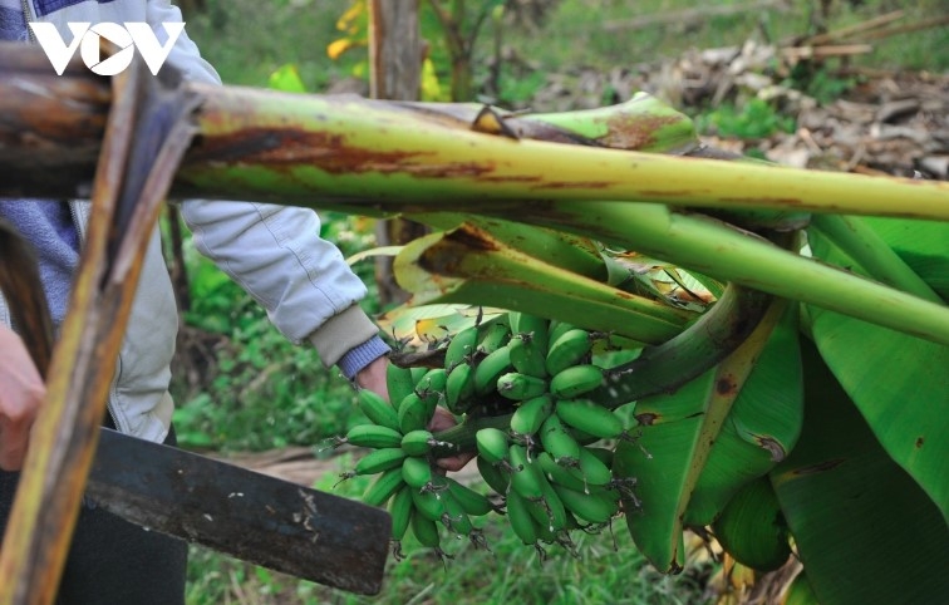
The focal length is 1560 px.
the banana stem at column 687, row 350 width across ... 0.06 m.
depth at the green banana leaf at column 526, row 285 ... 1.89 m.
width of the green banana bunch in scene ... 0.33 m.
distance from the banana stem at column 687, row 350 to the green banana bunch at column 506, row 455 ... 0.28 m.
